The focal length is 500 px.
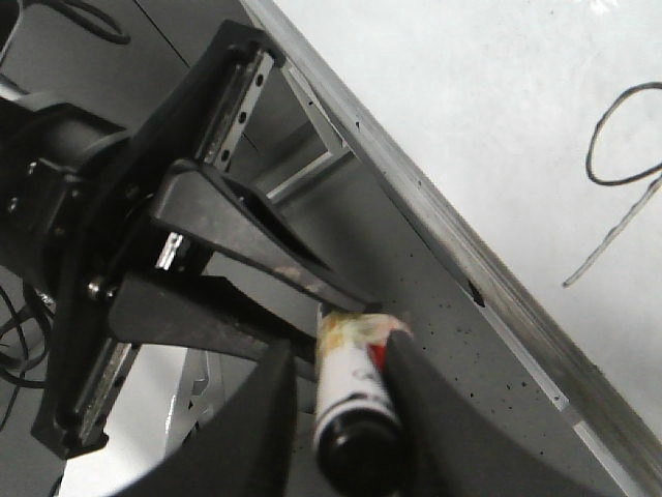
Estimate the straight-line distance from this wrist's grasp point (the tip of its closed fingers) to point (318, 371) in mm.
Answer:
5

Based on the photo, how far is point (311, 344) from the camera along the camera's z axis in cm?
15.6

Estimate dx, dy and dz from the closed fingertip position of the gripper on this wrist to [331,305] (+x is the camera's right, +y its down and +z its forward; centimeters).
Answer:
(-0.2, -1.2, 2.9)

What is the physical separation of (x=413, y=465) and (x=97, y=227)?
0.403ft

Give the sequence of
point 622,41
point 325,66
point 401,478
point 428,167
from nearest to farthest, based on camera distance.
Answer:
point 401,478
point 622,41
point 428,167
point 325,66

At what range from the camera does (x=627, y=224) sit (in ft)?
0.655

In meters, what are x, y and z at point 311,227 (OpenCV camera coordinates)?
(-0.064, -0.029, 1.385)

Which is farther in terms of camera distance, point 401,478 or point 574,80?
point 574,80

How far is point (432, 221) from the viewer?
0.908 ft

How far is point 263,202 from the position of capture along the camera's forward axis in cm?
18.4

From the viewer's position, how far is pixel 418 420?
0.079m

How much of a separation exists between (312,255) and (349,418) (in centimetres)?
8.7

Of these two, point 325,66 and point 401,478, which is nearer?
point 401,478

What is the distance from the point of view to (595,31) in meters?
0.198

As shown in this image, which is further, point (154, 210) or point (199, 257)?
point (199, 257)

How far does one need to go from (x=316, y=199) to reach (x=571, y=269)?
1206 mm

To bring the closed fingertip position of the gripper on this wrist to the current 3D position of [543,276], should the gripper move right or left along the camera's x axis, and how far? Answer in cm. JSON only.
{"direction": "right", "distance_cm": 9.4}

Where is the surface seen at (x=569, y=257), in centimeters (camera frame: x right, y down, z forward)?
(10.2, 0.8, 22.1)

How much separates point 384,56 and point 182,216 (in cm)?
19.0

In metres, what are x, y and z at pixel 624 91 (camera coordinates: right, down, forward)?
(0.110, -0.055, 0.194)

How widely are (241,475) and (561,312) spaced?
19.8cm

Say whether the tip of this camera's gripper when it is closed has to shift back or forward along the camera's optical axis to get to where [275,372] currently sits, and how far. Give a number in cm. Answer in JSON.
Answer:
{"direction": "back", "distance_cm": 2.3}

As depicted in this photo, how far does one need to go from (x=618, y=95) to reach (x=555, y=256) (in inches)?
2.76

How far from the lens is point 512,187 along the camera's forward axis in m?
0.238

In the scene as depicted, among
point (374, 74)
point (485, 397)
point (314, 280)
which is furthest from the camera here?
point (485, 397)

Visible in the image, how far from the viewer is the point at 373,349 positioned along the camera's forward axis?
114 millimetres

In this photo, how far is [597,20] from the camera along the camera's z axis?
0.647 ft
